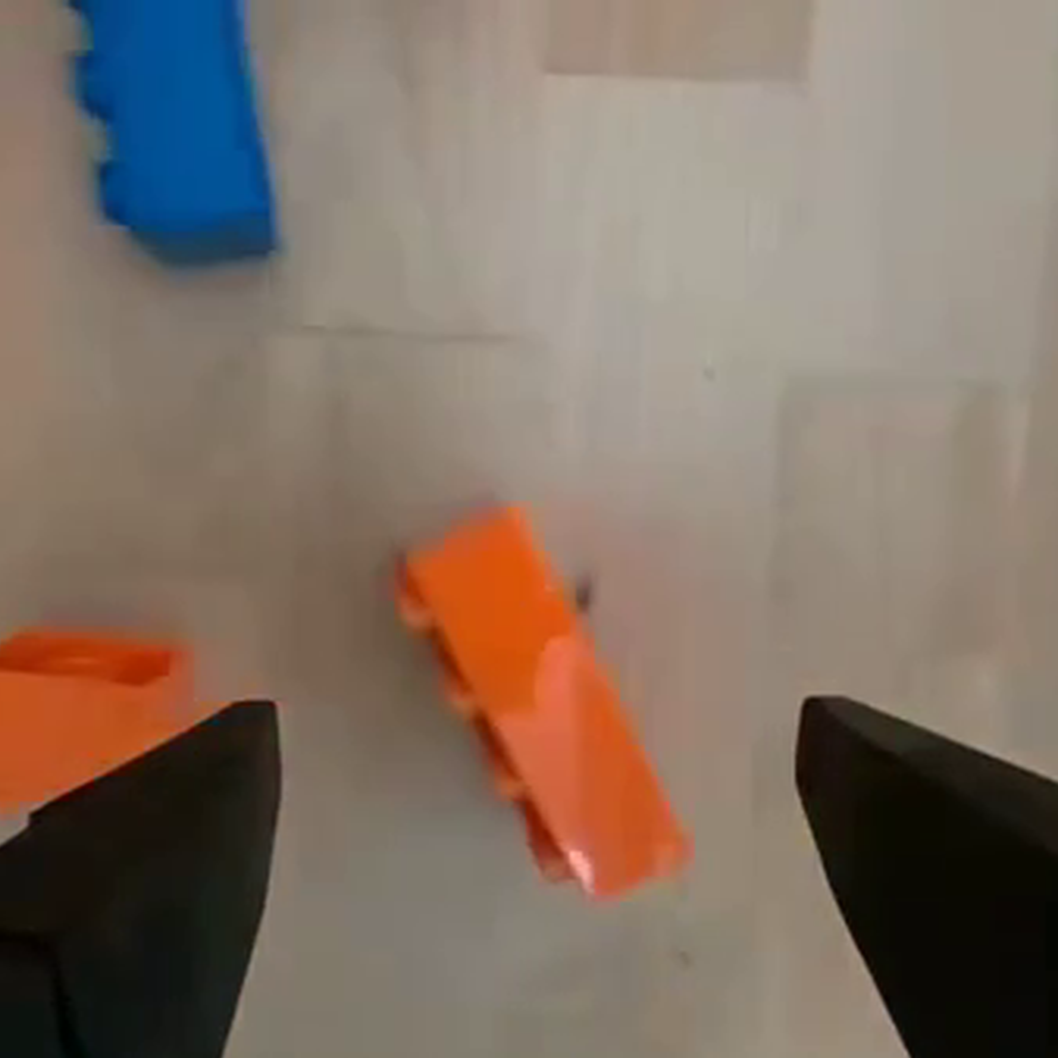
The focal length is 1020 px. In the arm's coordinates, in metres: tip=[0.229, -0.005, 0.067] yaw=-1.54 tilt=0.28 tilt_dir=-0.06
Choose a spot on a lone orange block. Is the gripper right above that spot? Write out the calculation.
Lone orange block: pixel (536, 705)
Going straight down, the gripper lands at: (513, 668)
Gap right in the picture ~ 0.004 m
Gap up in the picture ~ -0.006 m
Picture right, in the arm's axes = (cos(yaw), sin(yaw)) = (cos(-1.54), sin(-1.54)) = (0.031, -1.000)
Picture up, in the arm's axes = (-sin(yaw), cos(yaw)) = (1.000, 0.031)
Move = gap right * picture right + gap up * picture up = 0.004 * (0.031, -1.000) + (-0.006) * (1.000, 0.031) = (-0.006, -0.004) m
New position = tip + move = (0.229, -0.005) + (-0.006, -0.004) = (0.223, -0.009) m
Distance to move = sqrt((-0.006)**2 + (-0.004)**2) = 0.007 m
Lined up (within 0.02 m)? 0.007 < 0.02, so yes
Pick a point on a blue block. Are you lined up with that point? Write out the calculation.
Blue block: pixel (170, 126)
Going straight down, the gripper lands at: (513, 668)
Gap right in the picture ~ -0.049 m
Gap up in the picture ~ 0.079 m
Picture right, in the arm's axes = (cos(yaw), sin(yaw)) = (cos(-1.54), sin(-1.54)) = (0.031, -1.000)
Picture up, in the arm's axes = (-sin(yaw), cos(yaw)) = (1.000, 0.031)
Move = gap right * picture right + gap up * picture up = -0.049 * (0.031, -1.000) + 0.079 * (1.000, 0.031) = (0.077, 0.051) m
New position = tip + move = (0.229, -0.005) + (0.077, 0.051) = (0.306, 0.046) m
Distance to move = sqrt(0.077**2 + 0.051**2) = 0.092 m
Lined up (within 0.02 m)? 0.092 >= 0.02, so no
